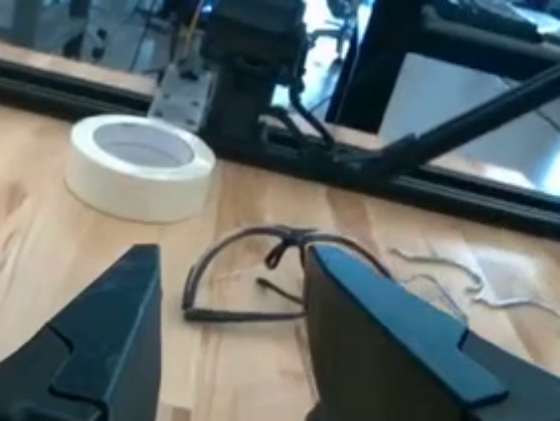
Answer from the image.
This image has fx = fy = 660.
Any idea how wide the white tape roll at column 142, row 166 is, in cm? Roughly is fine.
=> About 11cm across.
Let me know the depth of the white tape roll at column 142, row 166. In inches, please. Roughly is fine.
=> Estimated at 20in.
